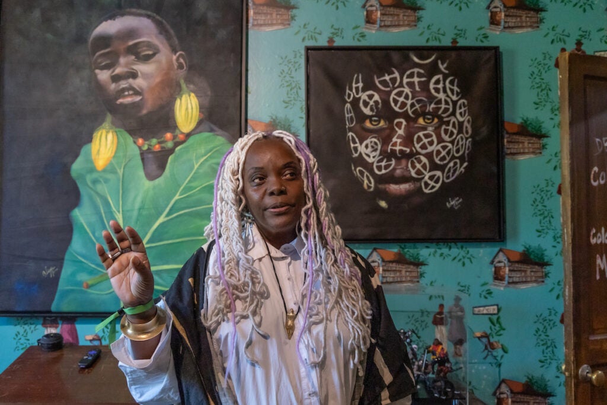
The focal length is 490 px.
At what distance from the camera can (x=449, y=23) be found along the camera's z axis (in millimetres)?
2033

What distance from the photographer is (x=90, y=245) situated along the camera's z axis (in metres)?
1.98

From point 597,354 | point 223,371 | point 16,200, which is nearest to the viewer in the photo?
point 223,371

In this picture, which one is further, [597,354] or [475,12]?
[475,12]

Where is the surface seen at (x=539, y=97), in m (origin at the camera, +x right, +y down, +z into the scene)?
(0.98, -0.44, 2.04)

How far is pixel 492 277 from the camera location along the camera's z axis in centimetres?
201

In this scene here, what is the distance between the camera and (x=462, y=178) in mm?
1999

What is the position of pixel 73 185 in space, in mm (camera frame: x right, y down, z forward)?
(-926, -69, 1979)

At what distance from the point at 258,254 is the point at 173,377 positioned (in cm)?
33

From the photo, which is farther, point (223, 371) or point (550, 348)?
point (550, 348)

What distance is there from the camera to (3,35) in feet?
6.57

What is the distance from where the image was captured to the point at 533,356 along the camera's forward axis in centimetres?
201

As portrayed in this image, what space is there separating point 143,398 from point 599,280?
1516 millimetres

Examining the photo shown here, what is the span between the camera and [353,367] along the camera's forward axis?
3.78 feet

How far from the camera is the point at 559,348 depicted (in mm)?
2014

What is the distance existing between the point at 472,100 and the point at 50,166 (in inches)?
68.3

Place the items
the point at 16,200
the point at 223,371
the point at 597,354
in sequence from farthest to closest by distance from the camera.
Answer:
the point at 16,200 > the point at 597,354 > the point at 223,371

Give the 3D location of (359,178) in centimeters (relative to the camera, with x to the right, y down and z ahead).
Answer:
(23, -10, 199)

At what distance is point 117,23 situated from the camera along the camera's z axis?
1.99m

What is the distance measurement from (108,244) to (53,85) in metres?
1.33

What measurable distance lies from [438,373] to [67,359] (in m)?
1.35

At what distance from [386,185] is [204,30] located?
3.18 feet
